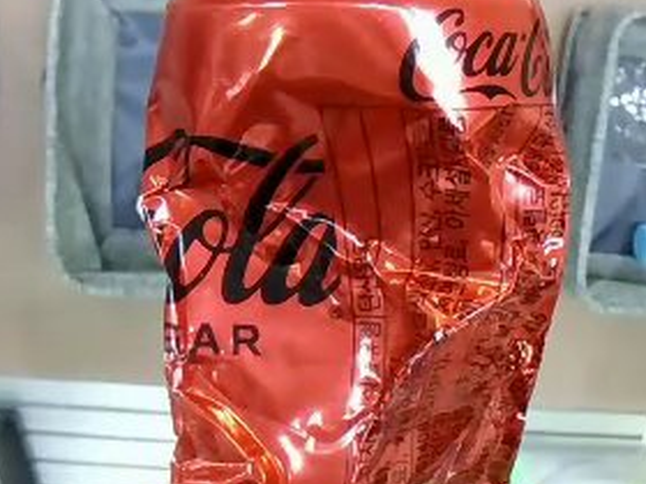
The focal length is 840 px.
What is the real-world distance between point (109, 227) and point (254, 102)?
515 mm

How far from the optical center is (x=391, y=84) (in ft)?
0.30

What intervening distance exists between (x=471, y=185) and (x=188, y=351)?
0.04 meters

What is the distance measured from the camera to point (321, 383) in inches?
3.94

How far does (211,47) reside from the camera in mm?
98

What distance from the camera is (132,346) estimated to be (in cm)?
62.4

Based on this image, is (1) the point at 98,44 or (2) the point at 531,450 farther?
(2) the point at 531,450

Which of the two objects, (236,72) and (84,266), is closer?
(236,72)

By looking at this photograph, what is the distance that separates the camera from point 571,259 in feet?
1.91

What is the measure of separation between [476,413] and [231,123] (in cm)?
4.9

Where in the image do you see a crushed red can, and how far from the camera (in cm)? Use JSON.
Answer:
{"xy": [344, 358], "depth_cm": 9.9}

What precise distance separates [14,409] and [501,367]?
748 mm

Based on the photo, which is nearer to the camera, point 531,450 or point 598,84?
point 598,84

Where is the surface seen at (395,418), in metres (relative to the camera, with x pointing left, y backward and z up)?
(-0.009, -0.102, -0.022)

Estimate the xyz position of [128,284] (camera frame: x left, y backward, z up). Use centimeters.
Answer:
(12.7, -54.0, -2.7)

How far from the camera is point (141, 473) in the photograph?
79.9 centimetres

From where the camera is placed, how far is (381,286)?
0.10 meters

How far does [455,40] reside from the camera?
0.306ft
